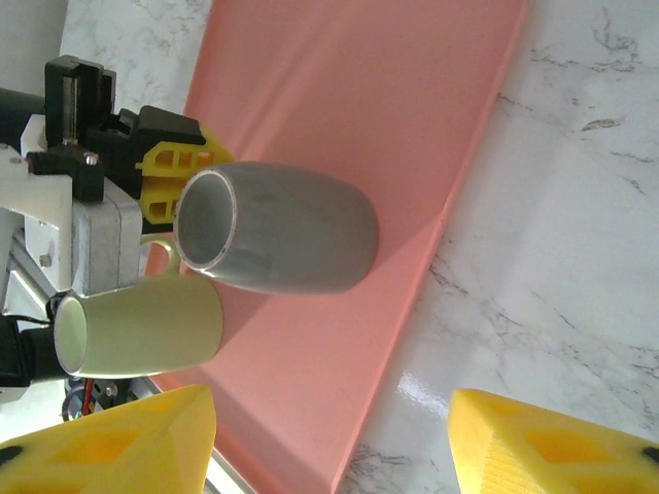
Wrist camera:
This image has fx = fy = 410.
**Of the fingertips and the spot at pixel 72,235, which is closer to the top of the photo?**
the spot at pixel 72,235

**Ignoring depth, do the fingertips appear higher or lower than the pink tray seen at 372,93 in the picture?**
lower

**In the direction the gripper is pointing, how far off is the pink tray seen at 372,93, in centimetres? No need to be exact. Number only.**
22

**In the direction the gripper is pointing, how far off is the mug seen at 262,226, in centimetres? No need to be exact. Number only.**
12

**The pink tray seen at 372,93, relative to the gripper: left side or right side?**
right

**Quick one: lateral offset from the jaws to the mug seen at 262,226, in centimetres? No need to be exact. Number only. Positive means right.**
-3

